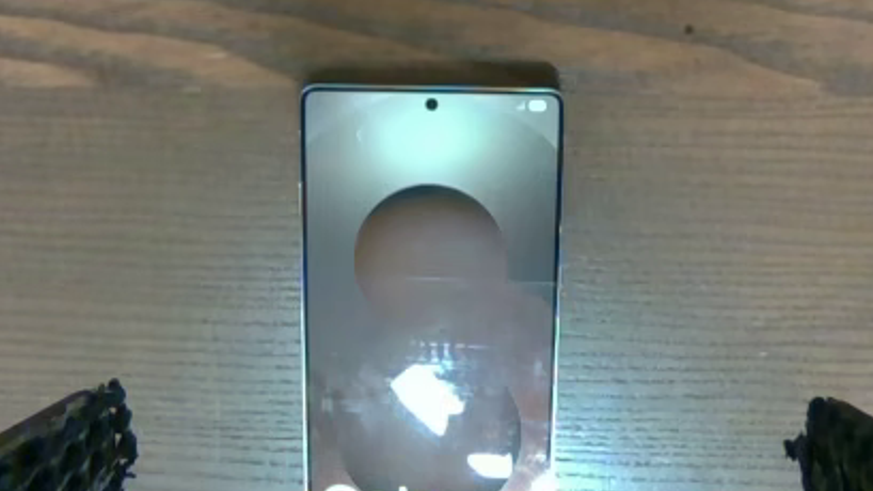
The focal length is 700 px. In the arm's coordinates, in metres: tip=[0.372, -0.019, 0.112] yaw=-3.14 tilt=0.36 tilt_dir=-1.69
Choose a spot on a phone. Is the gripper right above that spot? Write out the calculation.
Phone: pixel (434, 161)
Going straight down, the gripper lands at: (459, 266)
Offset right in the picture: about -0.008 m
Offset up in the picture: about 0.032 m
Picture right, in the arm's axes = (cos(yaw), sin(yaw)) = (cos(-3.14), sin(-3.14)) = (-1.000, -0.002)
Picture up, in the arm's axes = (-sin(yaw), cos(yaw)) = (0.002, -1.000)
Move = offset right * picture right + offset up * picture up = -0.008 * (-1.000, -0.002) + 0.032 * (0.002, -1.000) = (0.008, -0.032) m
New position = tip + move = (0.372, -0.019) + (0.008, -0.032) = (0.380, -0.051) m
Length of the move = sqrt(0.008^2 + (-0.032)^2) = 0.033 m
Lined up (within 0.02 m)? 0.033 >= 0.02, so no
